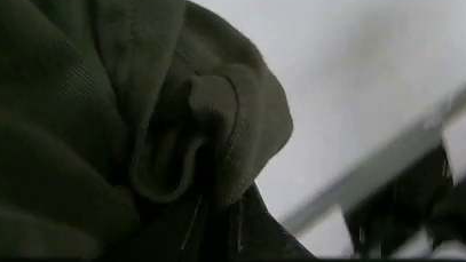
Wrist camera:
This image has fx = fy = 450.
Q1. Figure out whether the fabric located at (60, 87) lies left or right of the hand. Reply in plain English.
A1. Aligning the TCP with the fabric requires a shift to the left.

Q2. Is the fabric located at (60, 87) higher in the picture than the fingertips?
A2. Yes.

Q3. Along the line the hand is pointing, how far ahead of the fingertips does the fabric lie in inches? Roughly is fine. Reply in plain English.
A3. To be level with the fabric, the gripper must still advance 1 inch.

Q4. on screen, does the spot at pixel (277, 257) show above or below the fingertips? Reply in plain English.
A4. In the photo, the spot at pixel (277, 257) is below the fingertips.

